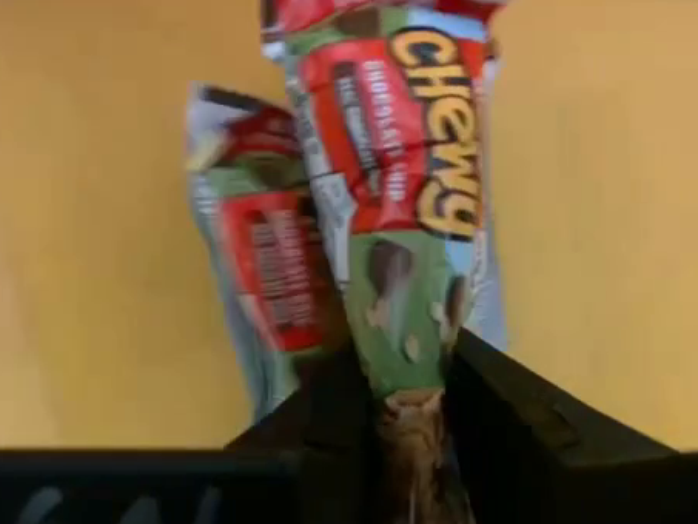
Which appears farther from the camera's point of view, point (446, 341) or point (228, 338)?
point (228, 338)

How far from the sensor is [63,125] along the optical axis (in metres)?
0.120

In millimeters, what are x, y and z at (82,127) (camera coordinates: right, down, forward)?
(-64, -32, 120)

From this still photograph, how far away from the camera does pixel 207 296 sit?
5.11 inches

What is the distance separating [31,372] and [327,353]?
87 millimetres

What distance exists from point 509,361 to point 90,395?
0.353 ft

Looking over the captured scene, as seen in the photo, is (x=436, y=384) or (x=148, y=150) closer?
(x=436, y=384)

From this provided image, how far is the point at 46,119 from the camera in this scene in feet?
0.392

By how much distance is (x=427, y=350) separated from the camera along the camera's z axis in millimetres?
78

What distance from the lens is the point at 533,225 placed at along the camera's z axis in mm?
134

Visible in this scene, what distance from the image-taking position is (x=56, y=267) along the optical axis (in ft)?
0.413

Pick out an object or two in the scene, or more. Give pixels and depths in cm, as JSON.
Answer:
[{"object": "red-and-green granola bar", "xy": [396, 151], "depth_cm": 7.8}]

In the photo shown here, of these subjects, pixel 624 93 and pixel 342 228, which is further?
pixel 624 93

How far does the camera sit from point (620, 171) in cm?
13.4

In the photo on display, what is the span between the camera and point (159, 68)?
119 millimetres

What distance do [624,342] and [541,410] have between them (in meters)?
0.093

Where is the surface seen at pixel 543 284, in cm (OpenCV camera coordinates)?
(5.4, 0.6, 13.6)

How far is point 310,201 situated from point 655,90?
0.340 feet
